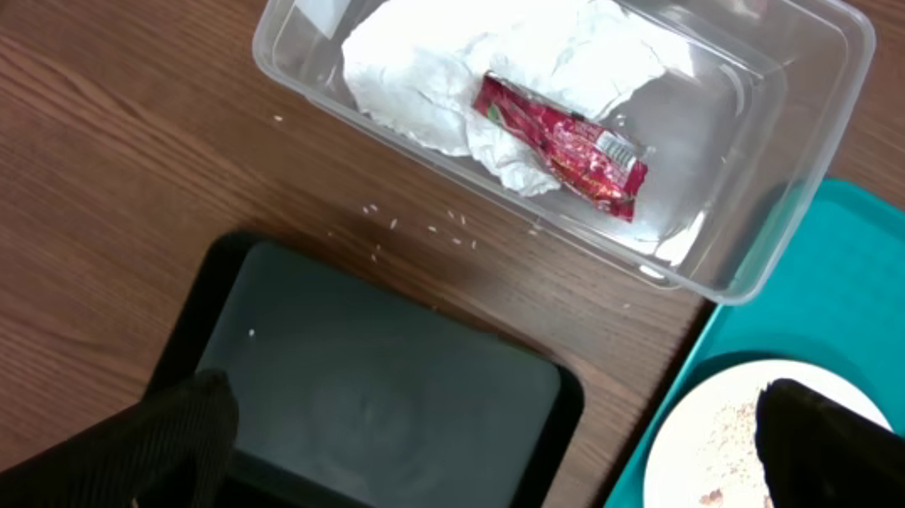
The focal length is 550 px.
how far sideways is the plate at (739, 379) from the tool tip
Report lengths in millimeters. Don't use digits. right one hundred seventy-two millimetres
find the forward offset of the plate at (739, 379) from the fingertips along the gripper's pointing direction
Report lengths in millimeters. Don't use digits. two hundred twenty-eight millimetres
